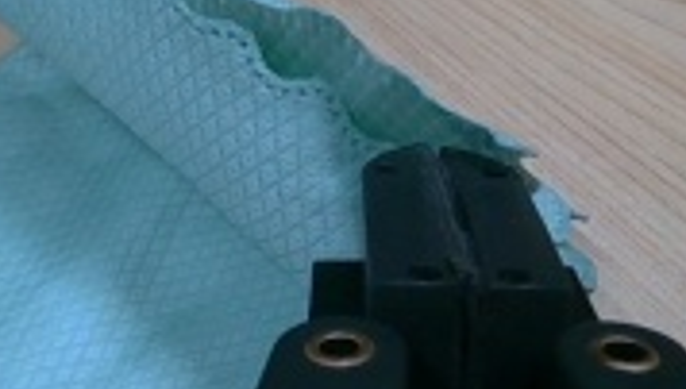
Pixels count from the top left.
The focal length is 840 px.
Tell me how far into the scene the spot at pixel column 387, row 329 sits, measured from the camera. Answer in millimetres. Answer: 73
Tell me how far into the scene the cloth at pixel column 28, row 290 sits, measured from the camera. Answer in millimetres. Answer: 154
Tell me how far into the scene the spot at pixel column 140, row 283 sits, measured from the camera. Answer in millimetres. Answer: 154
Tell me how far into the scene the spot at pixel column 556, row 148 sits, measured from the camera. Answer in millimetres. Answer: 172
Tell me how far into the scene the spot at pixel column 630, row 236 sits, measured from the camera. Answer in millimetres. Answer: 159
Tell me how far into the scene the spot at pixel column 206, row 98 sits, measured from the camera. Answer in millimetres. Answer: 122
